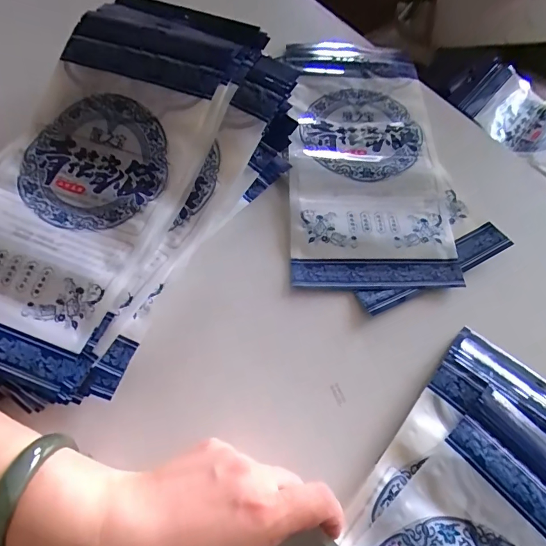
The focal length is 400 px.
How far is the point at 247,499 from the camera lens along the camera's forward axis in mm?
216

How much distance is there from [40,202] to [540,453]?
41.7 cm

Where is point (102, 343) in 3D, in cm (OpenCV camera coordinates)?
(-12.1, 5.0, 28.1)

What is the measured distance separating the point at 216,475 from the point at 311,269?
7.10 inches

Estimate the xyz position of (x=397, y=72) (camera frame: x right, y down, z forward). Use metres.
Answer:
(0.140, -0.225, 0.446)

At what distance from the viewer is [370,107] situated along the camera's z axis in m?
0.426

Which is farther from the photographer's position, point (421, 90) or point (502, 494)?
point (421, 90)

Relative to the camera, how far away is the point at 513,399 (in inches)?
11.66

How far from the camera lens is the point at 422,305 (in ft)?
1.099

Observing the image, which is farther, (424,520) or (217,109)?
(217,109)

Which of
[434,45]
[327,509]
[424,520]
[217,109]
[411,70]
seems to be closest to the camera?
[327,509]

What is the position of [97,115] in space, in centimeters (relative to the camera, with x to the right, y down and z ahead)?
(-14.8, -13.3, 33.3)

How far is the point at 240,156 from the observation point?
12.78 inches

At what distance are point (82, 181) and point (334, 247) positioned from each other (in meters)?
0.220

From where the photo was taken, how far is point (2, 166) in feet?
1.084

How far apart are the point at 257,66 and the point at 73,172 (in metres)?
0.181

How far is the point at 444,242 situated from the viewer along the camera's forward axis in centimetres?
36.0

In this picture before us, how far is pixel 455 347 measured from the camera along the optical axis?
31.6 cm

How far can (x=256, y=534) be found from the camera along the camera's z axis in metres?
0.208

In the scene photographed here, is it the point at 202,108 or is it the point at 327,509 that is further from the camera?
the point at 202,108

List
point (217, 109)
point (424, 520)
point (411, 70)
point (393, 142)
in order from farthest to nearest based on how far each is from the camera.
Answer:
point (411, 70) → point (393, 142) → point (217, 109) → point (424, 520)

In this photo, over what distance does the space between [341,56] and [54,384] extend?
0.452 meters

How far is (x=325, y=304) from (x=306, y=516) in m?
0.159
